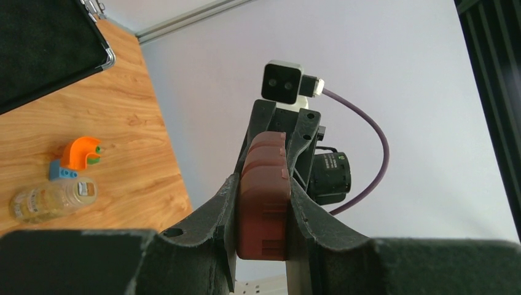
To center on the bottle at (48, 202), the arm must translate left.
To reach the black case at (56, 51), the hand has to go left.
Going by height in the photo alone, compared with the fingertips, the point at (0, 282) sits lower.
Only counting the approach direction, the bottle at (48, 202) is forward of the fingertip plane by 80mm.
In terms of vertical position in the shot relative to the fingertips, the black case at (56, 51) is further up.
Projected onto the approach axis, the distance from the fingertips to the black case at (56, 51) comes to 173mm.
